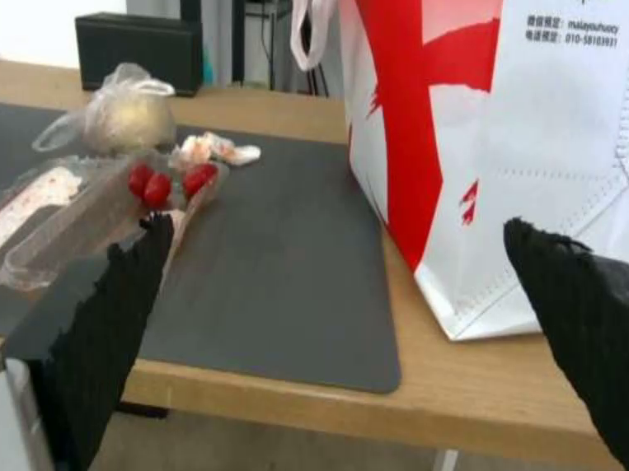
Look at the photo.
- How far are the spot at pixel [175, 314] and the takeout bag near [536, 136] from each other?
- From the spot at pixel [175, 314] to the takeout bag near [536, 136] it is 25.5 centimeters.
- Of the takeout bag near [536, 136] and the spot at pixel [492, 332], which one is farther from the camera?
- Of the pair the spot at pixel [492, 332] and the takeout bag near [536, 136], the one farther out is the spot at pixel [492, 332].
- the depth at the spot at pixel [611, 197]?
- The spot at pixel [611, 197] appears at a camera distance of 26.8 centimeters.
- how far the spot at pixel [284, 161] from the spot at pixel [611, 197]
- The actual distance between the spot at pixel [284, 161] and the spot at pixel [611, 197] is close to 34.8 centimeters.
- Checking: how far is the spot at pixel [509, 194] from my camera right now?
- The spot at pixel [509, 194] has a depth from the camera of 26.1 centimeters.
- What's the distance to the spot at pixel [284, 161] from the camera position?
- The camera is separated from the spot at pixel [284, 161] by 51.8 centimeters.
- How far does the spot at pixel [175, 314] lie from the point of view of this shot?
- The z-distance from the camera to the spot at pixel [175, 314] is 28.3 centimeters.
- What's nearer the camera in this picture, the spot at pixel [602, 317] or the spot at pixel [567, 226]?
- Between the spot at pixel [602, 317] and the spot at pixel [567, 226], the lens is nearest to the spot at pixel [602, 317].
